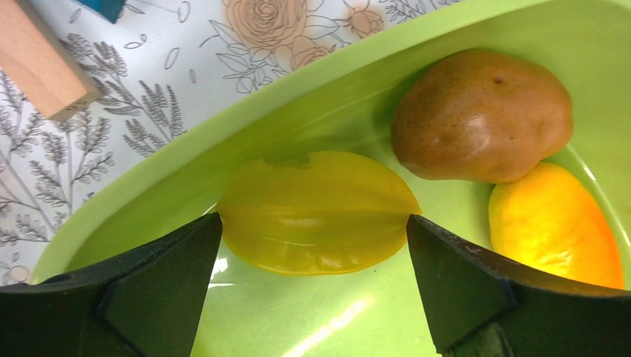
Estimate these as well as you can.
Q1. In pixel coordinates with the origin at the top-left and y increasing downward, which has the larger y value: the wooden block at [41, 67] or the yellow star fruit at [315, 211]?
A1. the yellow star fruit

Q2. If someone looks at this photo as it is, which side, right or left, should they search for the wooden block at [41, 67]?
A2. left

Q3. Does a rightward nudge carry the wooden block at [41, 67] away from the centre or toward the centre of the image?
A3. toward the centre

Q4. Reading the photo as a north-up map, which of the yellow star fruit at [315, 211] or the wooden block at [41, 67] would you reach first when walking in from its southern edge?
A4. the yellow star fruit

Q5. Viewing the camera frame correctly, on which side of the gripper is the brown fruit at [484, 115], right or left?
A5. right

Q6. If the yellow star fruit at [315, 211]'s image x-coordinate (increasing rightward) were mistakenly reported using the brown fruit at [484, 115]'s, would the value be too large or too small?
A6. too large

